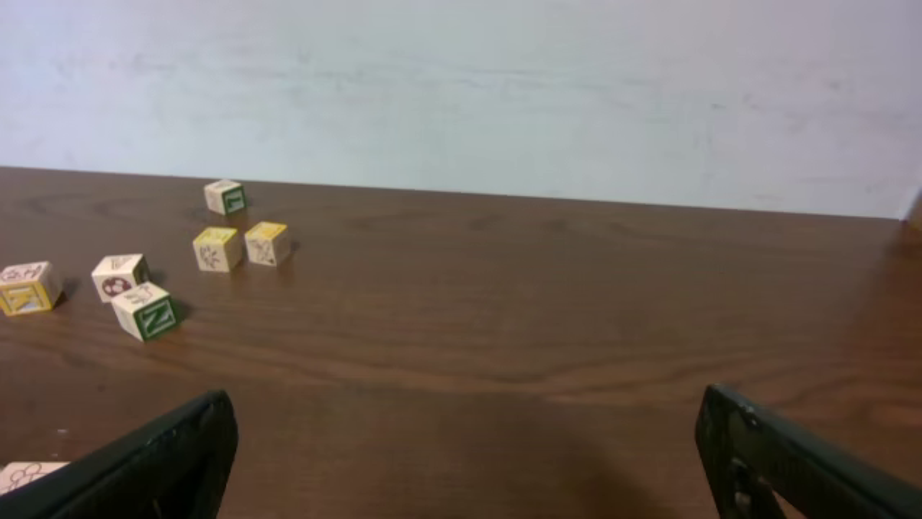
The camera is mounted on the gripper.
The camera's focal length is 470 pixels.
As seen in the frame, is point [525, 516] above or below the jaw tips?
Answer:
Point [525, 516] appears below the jaw tips in the frame.
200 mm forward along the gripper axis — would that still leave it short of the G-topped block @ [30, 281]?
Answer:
Yes
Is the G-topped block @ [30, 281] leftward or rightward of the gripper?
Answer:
Hmm, left.
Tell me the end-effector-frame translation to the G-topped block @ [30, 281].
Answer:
It's 336 mm to the left, 97 mm down and 249 mm forward.
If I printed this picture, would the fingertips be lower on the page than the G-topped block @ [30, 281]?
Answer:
Yes.
